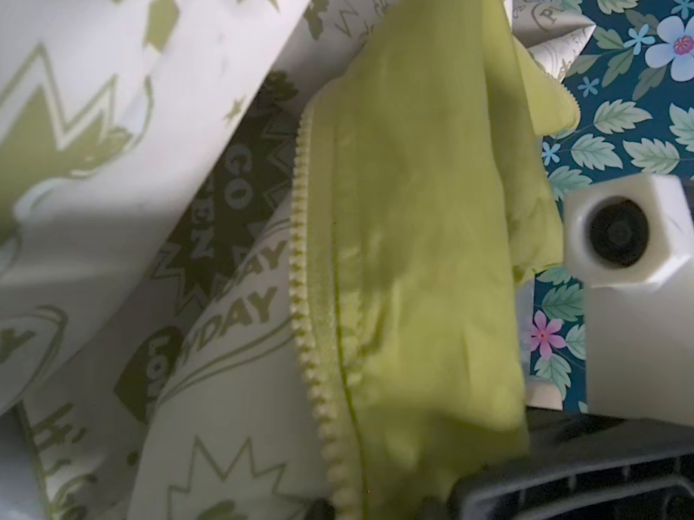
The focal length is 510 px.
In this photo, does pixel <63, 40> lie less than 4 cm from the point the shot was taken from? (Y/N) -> N
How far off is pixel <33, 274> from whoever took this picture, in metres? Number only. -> 0.096
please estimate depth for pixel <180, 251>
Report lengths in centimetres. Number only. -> 17.9
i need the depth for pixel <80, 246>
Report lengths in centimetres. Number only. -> 10.1
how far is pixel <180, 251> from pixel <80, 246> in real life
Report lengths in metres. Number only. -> 0.079
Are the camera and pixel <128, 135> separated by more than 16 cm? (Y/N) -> N
